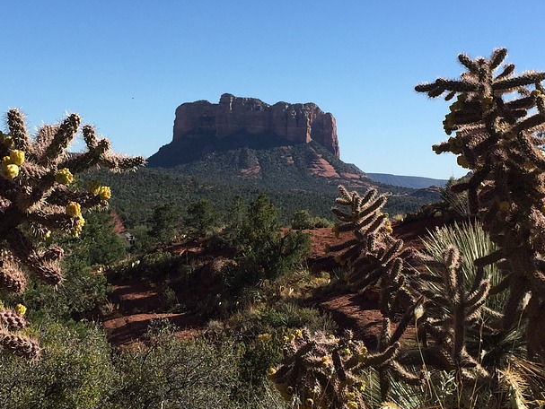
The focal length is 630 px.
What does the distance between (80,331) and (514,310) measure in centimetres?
1157

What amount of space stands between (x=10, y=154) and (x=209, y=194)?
244 feet

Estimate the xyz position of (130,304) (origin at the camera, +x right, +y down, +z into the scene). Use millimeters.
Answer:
(-6033, 4221, 26374)

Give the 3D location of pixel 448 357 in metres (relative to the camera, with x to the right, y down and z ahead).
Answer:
(1.11, 0.98, 4.27)

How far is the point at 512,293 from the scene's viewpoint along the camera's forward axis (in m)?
4.42

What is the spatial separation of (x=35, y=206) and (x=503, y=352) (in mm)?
3544

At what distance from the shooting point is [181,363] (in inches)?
427

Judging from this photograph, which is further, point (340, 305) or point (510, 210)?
point (340, 305)

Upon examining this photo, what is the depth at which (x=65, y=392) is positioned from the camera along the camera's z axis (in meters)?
8.73

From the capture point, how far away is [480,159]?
413 centimetres

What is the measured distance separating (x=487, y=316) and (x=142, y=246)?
37167 millimetres

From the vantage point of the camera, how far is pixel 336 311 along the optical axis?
17.2 metres

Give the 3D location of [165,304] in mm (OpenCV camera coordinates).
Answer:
(-4466, 4125, 25968)

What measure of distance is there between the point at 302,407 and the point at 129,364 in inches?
298

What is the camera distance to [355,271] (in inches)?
175

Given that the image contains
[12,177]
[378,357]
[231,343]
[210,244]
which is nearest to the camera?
[12,177]

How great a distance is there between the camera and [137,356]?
11.5 m

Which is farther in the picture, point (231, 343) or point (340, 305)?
point (340, 305)

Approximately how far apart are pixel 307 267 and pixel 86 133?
894 inches

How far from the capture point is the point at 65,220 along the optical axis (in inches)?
129

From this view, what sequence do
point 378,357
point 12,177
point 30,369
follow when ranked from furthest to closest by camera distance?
point 30,369, point 378,357, point 12,177

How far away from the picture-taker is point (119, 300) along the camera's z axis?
27.0 meters

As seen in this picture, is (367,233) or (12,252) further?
(367,233)
